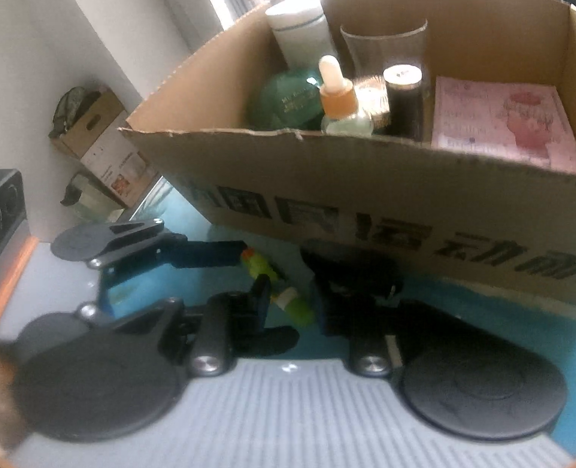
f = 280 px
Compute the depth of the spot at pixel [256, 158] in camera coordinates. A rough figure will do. 92mm
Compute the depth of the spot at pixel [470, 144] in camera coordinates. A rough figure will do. 170mm
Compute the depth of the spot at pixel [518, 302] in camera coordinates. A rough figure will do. 113mm
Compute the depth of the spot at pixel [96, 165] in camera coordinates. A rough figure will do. 989mm
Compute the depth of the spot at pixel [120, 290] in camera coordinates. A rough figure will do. 229mm
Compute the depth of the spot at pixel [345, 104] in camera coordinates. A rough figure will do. 133mm
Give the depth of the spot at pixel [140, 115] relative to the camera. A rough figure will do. 149mm
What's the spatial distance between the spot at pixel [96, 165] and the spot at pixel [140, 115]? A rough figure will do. 1137mm
